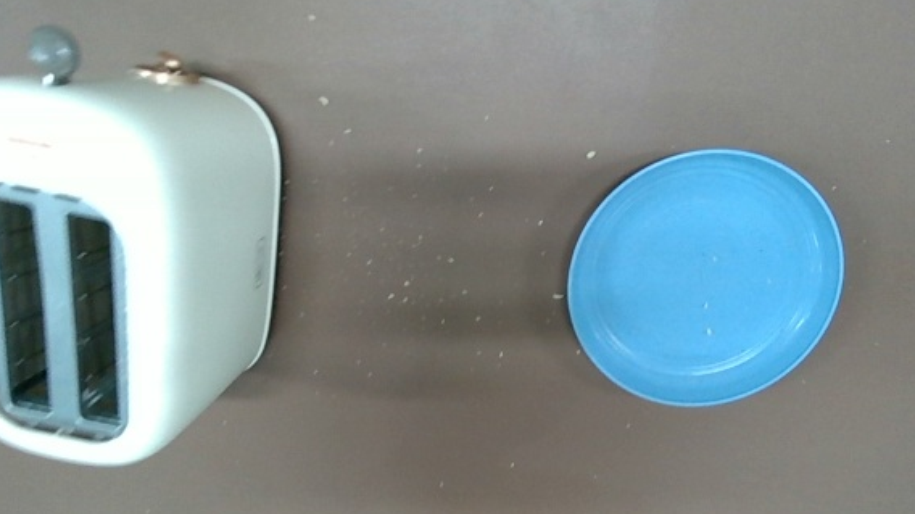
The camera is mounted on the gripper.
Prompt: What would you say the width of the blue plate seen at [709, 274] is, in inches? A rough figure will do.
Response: Best guess: 8in.

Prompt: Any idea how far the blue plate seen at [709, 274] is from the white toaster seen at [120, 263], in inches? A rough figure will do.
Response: Roughly 15in in a straight line.

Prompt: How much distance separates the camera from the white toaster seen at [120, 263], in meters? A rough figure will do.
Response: Close to 0.33m.

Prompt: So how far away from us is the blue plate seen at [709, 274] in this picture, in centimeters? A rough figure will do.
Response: The camera is 47cm from the blue plate seen at [709, 274].

